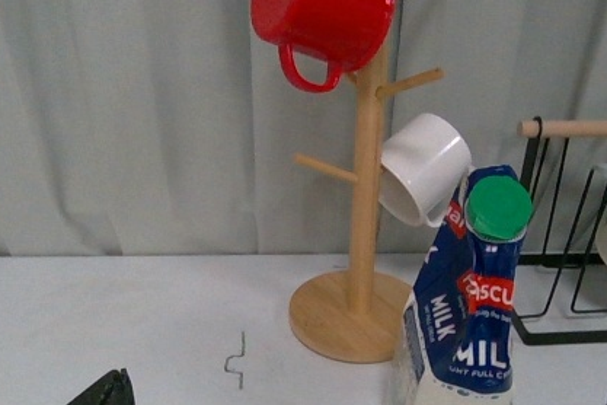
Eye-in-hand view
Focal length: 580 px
How wide should I open the fingers to get around the green cap? A rough figure will do.
1 in

In this picture, how far from the camera is the green cap? A rough figure will do.
11 in

